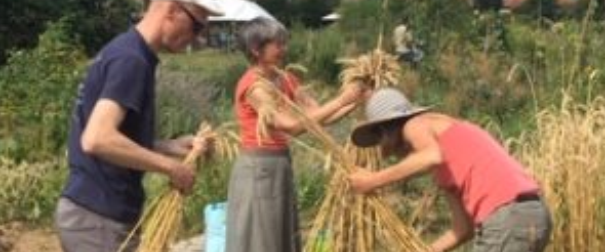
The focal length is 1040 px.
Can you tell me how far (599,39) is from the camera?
9.07m

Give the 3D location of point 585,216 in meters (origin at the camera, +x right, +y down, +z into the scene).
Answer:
(1.02, 0.33, 3.73)

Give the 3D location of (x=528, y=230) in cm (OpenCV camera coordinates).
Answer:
(68, 32, 314)

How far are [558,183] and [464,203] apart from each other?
31.3 inches

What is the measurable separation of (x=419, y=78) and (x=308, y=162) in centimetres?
342

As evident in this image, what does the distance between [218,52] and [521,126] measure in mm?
20257

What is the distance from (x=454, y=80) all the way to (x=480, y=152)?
6537 mm

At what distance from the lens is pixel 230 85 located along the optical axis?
41.3 feet

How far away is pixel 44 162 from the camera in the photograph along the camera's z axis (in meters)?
8.00

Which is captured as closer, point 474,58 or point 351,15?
point 474,58

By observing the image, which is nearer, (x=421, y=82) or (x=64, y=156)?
(x=64, y=156)

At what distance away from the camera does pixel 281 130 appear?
3.44m

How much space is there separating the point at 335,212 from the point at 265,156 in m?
1.01

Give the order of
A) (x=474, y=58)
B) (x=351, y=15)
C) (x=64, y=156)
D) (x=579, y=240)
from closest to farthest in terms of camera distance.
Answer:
(x=579, y=240)
(x=64, y=156)
(x=474, y=58)
(x=351, y=15)

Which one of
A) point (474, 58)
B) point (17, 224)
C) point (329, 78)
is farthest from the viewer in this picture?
point (329, 78)

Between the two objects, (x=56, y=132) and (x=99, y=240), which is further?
(x=56, y=132)

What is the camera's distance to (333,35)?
15.2m

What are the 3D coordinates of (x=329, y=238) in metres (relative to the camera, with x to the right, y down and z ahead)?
(0.09, 0.37, 3.37)

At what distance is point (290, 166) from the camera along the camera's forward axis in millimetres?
4318

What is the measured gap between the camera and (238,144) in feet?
13.9

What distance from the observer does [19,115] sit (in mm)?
9056

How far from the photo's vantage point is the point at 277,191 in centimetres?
424

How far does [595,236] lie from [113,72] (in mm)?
1841
